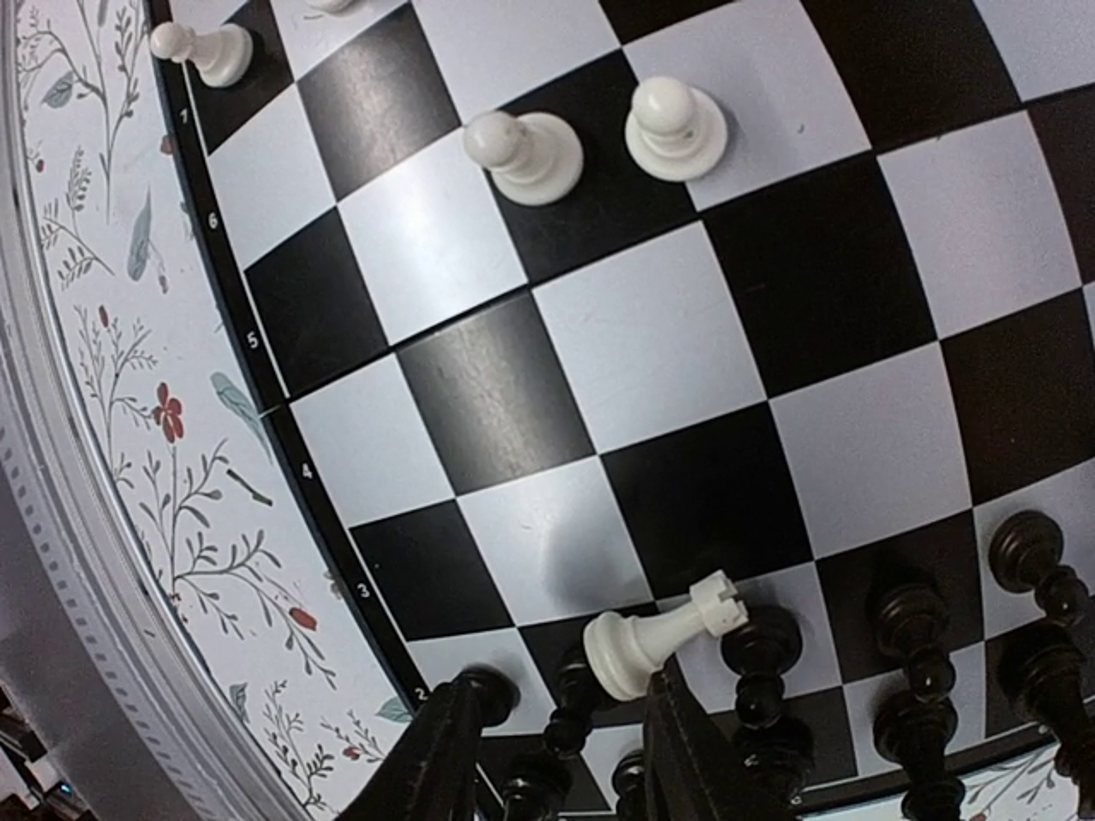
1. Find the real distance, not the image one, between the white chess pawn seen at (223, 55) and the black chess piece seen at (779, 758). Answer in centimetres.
About 19.5 cm.
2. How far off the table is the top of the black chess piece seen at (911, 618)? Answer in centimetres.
About 4.2 cm.
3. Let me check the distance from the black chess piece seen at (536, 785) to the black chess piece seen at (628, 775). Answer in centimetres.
About 2.7 cm.
